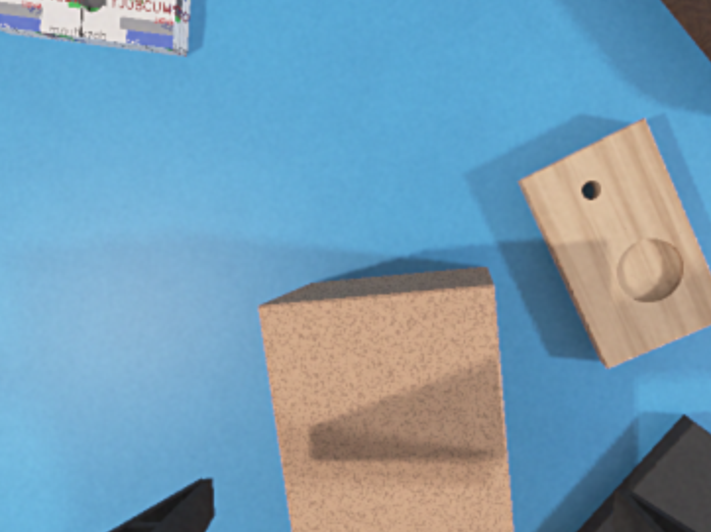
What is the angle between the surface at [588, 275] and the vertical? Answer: 90°
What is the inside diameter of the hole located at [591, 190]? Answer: 0.3 inches
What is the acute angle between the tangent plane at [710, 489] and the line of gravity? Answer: 90°
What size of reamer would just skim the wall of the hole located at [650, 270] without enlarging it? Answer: 0.9 inches
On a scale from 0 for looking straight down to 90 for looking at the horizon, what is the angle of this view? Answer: 13°
